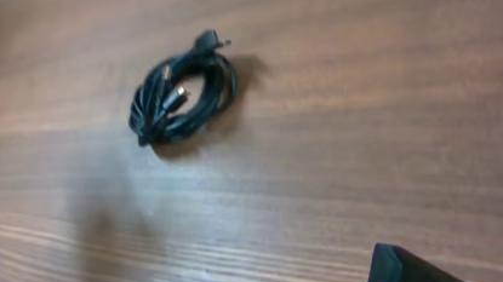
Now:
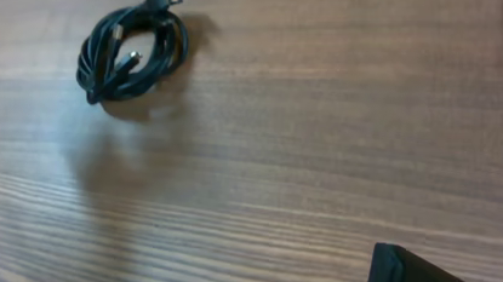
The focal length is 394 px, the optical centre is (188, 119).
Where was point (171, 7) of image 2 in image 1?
[220, 49]
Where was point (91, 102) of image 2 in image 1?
[141, 144]
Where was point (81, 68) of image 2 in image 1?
[133, 113]
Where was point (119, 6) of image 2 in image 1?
[171, 54]
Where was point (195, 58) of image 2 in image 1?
[245, 97]
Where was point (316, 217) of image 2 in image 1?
hidden
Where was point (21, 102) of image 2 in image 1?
[77, 151]
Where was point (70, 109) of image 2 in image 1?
[124, 155]
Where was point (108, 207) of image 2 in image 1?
[156, 251]
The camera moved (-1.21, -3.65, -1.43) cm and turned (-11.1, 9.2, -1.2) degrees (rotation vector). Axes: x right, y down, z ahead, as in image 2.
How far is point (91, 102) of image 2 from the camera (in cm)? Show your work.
Same point in image 1: (141, 144)
Lens distortion: small
Corrected for the turn = (141, 144) rotated by (11.1, -9.2, 1.2) degrees = (75, 65)
Parallax in y = 65 − 102 = -37 px
Pixels from centre = 65 − 119 = -54 px
Depth = (focal length × move down − pixels from centre × move ahead) ÷ parallax = (394 × (-3.65) − (-54) × (-1.43)) ÷ (-37) = (-1438.1 − 77.22) ÷ (-37) = -1515.32 ÷ (-37) = 41.0 cm
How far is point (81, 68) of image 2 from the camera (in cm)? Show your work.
Same point in image 1: (133, 113)
Lens distortion: small
Corrected for the turn = (133, 113) rotated by (11.1, -9.2, 1.2) degrees = (65, 32)
Parallax in y = 32 − 68 = -36 px
Pixels from centre = 32 − 119 = -87 px
Depth = (focal length × move down − pixels from centre × move ahead) ÷ parallax = (394 × (-3.65) − (-87) × (-1.43)) ÷ (-36) = (-1438.1 − 124.41) ÷ (-36) = -1562.51 ÷ (-36) = 43.4 cm
